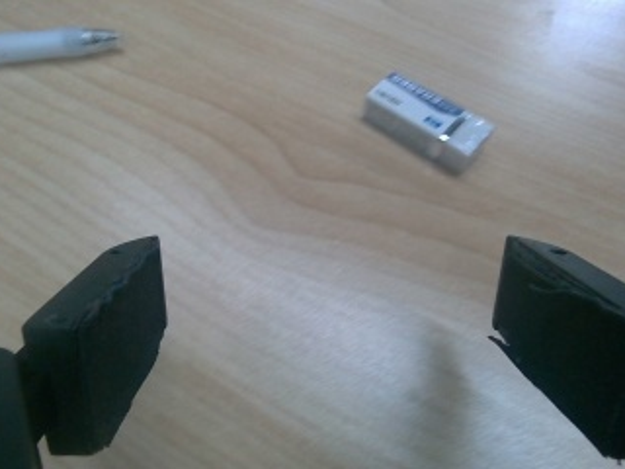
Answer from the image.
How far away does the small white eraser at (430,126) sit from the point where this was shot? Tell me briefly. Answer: The distance between the lens and the small white eraser at (430,126) is 5.8 in.
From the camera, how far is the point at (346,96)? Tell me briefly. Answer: The point at (346,96) has a depth from the camera of 6.7 in.
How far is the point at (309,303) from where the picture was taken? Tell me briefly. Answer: From the lens, the point at (309,303) is about 5.0 in away.
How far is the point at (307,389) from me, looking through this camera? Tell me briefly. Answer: The camera sees the point at (307,389) at a depth of 4.6 in.
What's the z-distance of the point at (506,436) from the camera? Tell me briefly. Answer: Measured from the camera, the point at (506,436) is 4.4 in away.
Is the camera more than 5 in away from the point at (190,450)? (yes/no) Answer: no
